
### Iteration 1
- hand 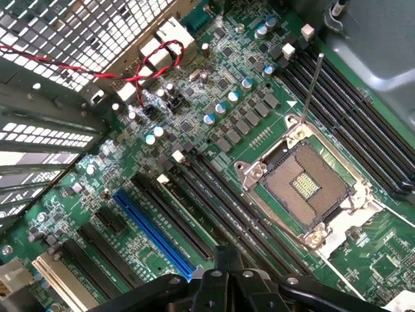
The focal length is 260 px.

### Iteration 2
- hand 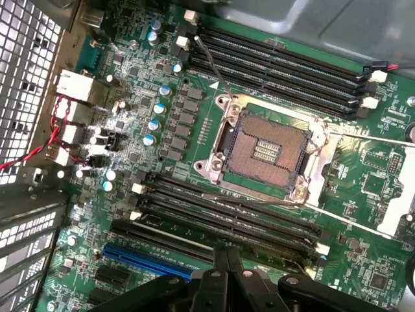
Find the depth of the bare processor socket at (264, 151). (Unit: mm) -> 207mm
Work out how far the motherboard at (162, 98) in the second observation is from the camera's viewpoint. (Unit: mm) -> 209mm
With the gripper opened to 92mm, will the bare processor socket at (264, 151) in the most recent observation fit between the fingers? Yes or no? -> Yes
